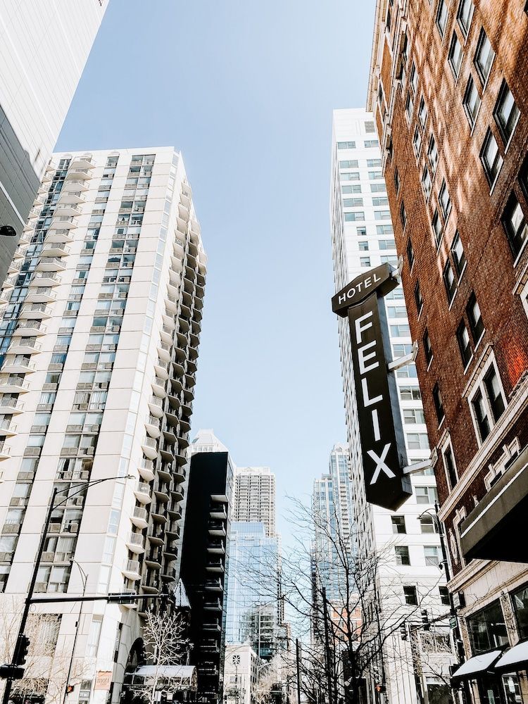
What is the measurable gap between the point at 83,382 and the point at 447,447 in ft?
162

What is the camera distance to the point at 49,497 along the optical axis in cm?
5653

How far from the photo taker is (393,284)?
63.7 feet

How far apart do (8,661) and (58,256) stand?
167 feet

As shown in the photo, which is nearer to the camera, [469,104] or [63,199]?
[469,104]

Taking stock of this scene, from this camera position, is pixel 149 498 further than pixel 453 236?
Yes

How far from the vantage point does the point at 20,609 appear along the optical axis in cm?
4853

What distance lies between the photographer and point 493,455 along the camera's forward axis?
18547 millimetres

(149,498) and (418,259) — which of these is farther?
(149,498)

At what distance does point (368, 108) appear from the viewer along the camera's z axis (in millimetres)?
40219

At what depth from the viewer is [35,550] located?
5456 centimetres

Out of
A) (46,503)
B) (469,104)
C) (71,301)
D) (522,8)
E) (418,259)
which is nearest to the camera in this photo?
(522,8)

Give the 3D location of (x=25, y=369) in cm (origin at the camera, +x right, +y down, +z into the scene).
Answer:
(-2812, 212, 6431)

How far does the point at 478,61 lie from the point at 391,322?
4619cm

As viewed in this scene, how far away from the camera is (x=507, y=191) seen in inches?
647

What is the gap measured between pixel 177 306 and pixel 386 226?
32.2m

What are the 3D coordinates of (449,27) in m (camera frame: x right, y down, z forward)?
(7.25, -12.68, 21.31)

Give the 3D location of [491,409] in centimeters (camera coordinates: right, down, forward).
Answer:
(785, 198, 1880)

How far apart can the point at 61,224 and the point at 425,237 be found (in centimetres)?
6314

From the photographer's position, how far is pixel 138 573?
5922cm

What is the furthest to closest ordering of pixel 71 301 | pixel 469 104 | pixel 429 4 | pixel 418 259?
pixel 71 301
pixel 418 259
pixel 429 4
pixel 469 104

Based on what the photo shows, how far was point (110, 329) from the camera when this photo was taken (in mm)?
67438

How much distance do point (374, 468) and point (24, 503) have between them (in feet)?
168
